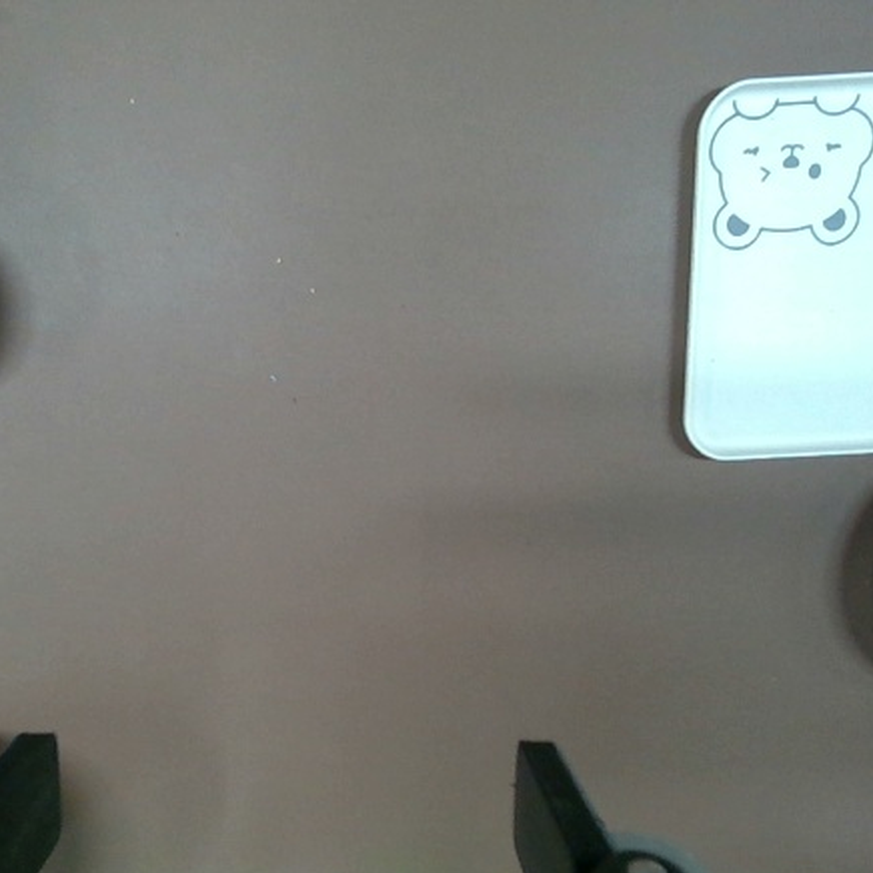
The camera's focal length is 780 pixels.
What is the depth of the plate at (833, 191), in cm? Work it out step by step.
True size ≈ 26.8 cm
Edge pixels: (828, 77), (828, 453)
Size in pixels = 453 − 77 = 376 px
Distance = focal length × true size / size in pixels = 780 × 26.8 / 376 = 55.6 cm
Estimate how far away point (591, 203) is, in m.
0.56
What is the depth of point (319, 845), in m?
0.68
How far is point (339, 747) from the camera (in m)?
0.66
